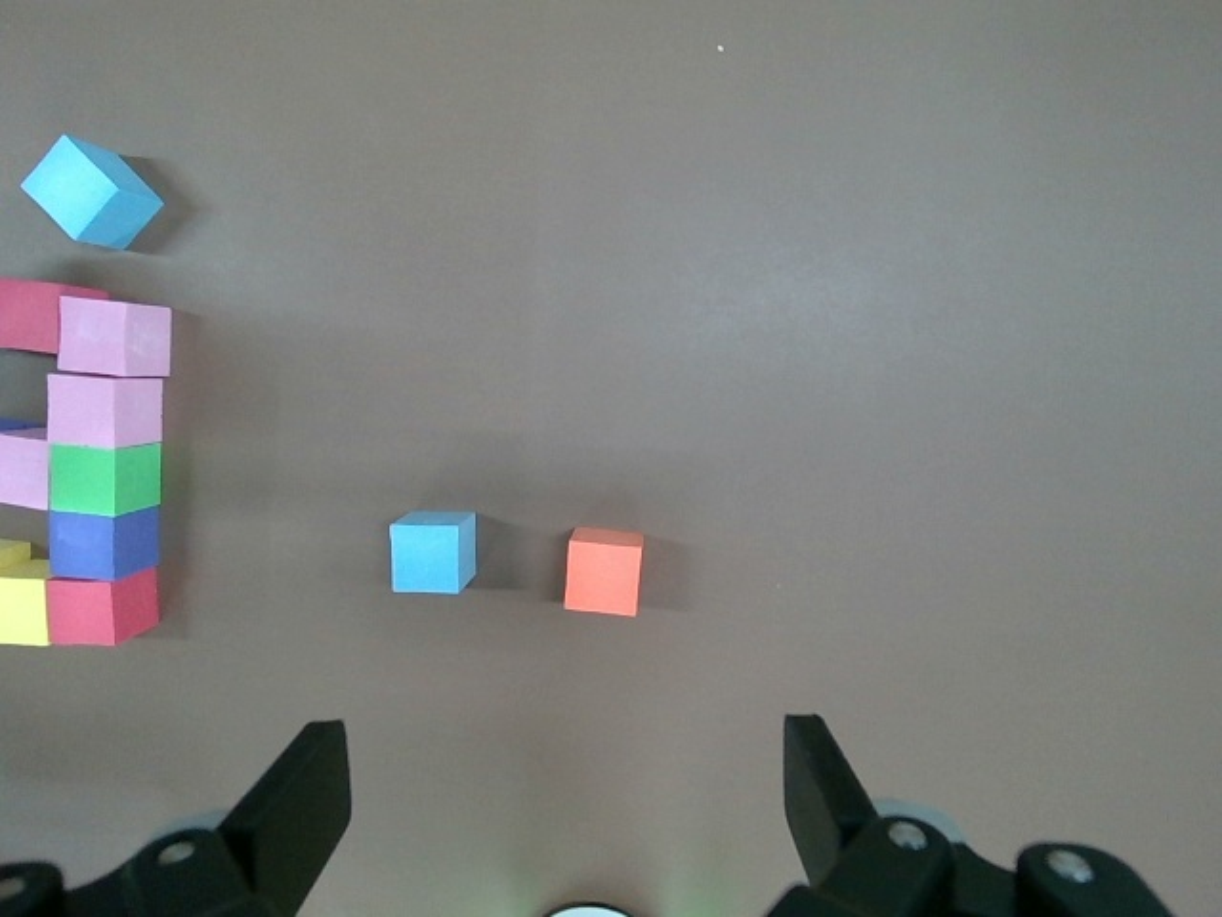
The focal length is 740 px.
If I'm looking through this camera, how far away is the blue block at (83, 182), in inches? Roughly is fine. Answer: 24 in
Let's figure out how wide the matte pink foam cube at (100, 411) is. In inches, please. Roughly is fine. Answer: 2 in
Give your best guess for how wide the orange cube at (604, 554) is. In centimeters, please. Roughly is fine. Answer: 6 cm
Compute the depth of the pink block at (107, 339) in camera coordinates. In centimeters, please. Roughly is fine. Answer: 63 cm
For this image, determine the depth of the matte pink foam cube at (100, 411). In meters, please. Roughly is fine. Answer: 0.63 m
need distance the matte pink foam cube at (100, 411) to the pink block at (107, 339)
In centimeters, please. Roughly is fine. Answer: 6 cm
